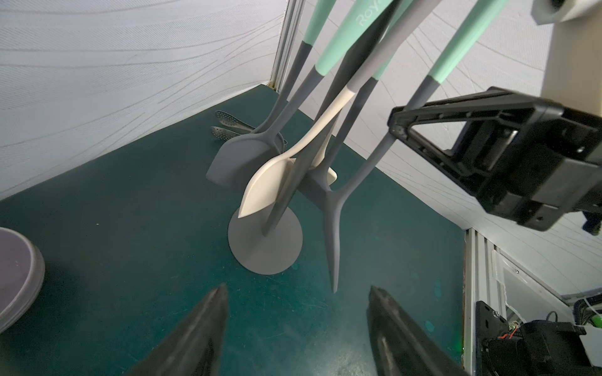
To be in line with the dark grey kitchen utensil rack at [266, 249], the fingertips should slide 0.055 m to the left.
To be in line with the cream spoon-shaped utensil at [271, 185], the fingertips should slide 0.034 m to the left.
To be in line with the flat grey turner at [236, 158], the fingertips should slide 0.076 m to the left.
